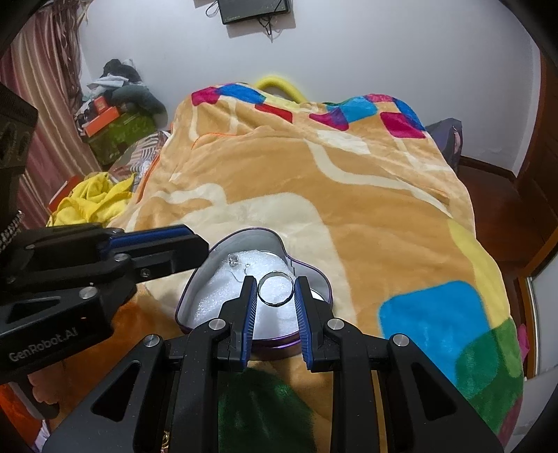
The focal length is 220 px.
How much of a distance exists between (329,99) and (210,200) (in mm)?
1245

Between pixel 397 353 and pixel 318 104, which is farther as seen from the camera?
pixel 318 104

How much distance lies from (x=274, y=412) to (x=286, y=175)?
224mm

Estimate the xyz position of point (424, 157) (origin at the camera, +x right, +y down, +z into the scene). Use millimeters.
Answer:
(348, -167, 382)

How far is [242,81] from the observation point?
1.136 meters

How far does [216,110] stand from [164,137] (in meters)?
0.554

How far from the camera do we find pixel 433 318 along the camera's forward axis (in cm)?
11.6

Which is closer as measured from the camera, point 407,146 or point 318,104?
point 407,146

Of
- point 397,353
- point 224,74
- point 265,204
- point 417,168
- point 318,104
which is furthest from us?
point 224,74

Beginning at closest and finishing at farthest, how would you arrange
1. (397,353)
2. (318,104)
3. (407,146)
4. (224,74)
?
(397,353), (407,146), (318,104), (224,74)

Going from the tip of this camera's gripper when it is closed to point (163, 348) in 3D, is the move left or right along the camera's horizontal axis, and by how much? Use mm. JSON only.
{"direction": "left", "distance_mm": 40}

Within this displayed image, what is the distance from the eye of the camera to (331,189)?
22.0 cm

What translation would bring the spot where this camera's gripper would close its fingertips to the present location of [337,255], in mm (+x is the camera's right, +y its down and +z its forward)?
(54, -16, 45)

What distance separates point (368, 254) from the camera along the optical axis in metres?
0.167

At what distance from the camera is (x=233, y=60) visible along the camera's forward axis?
102.7 centimetres

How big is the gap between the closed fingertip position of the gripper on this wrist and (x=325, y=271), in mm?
56

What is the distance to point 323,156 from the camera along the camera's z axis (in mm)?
253

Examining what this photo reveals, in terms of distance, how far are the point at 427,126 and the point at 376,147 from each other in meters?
1.025

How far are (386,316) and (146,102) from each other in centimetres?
181.8

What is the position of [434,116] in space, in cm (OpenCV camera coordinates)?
(105.1, -73.9, 94.3)

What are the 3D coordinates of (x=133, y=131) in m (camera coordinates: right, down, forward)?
(-1.047, -0.746, 1.256)

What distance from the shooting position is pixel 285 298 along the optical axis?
13.7 cm

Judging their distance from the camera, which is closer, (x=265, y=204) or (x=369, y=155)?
(x=265, y=204)

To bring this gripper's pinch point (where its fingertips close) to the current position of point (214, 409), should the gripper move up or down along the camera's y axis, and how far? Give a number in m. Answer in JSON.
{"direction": "down", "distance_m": 0.016}

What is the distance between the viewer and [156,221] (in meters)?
0.232

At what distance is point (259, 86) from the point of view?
112.7 centimetres

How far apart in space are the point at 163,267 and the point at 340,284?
0.124 metres
